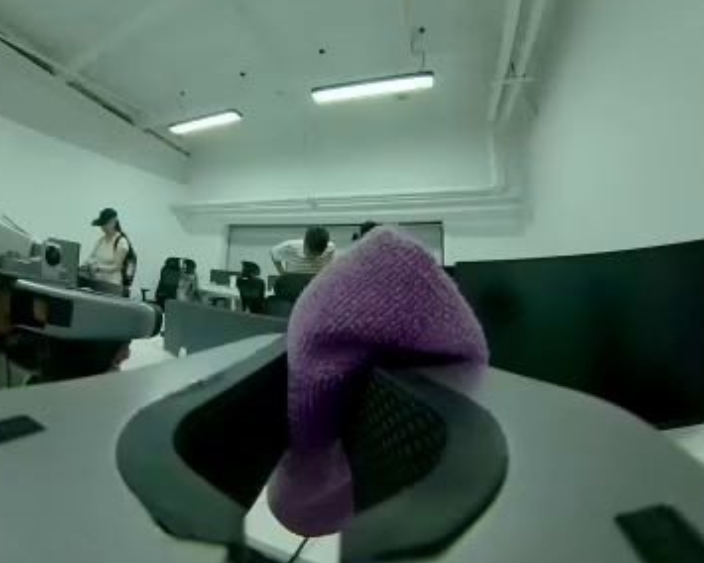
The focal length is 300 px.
Which has more distance from the camera: the purple cloth near x=367, y=296 or pixel x=554, y=74?

Pixel x=554, y=74, it's more distant.

What's the z-distance of pixel x=369, y=54 from the camera?

Maybe 2.57 m.

I need to know if pixel x=488, y=155 is closer than 2.1 m to the camera. True or false?

False.

Looking at this photo, what's the depth of pixel x=552, y=244?

Around 2.87 m.

